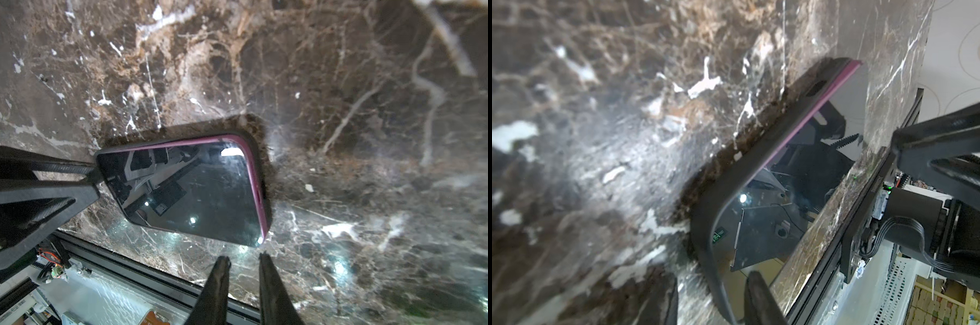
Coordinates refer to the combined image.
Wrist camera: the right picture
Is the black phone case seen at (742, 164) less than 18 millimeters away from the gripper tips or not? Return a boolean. False
